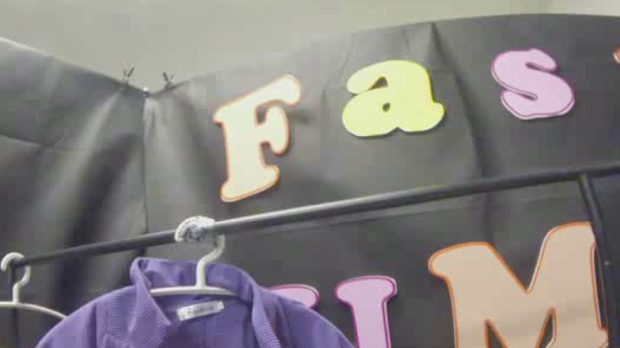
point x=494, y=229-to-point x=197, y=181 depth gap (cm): 29.1
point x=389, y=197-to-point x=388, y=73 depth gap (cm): 51.8
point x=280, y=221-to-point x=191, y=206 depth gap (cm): 49.3
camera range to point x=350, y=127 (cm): 86.6
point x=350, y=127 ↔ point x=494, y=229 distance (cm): 41.0
